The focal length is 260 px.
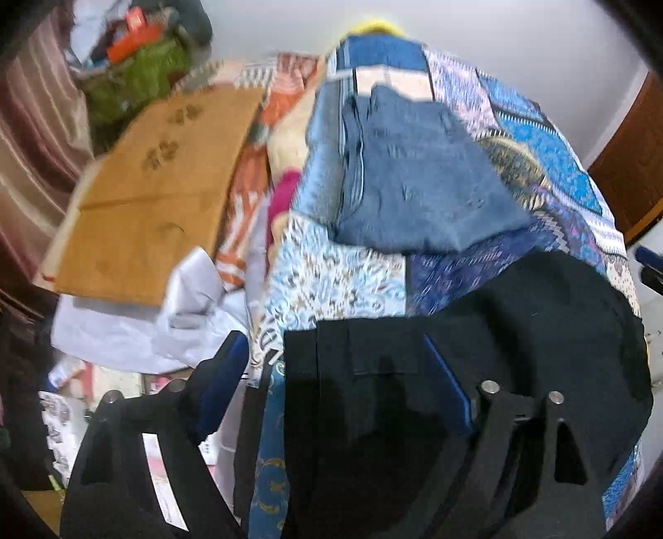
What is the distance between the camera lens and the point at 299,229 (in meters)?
0.222

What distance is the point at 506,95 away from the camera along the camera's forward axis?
447 mm

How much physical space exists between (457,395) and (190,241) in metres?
0.316

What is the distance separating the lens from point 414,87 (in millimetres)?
403

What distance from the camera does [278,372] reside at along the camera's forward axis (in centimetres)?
17.1

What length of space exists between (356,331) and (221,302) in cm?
19.2

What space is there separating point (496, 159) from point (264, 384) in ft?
1.375

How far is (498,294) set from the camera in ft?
0.553

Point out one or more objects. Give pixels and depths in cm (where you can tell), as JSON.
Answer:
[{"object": "brown cardboard sheet", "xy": [153, 195], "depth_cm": 30.8}, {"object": "patchwork bedspread", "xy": [551, 153]}]

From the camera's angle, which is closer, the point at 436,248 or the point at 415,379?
the point at 415,379

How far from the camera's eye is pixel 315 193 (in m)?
0.270

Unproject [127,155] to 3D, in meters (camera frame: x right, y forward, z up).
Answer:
(-0.404, 0.344, 0.221)

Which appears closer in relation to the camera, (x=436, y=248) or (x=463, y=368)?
(x=463, y=368)

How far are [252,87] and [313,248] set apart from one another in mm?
496

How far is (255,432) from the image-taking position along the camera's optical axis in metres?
0.148

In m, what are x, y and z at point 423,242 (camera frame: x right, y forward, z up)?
(0.093, 0.251, 0.026)

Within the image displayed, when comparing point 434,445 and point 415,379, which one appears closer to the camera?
point 434,445

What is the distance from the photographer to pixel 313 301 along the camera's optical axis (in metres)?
0.198
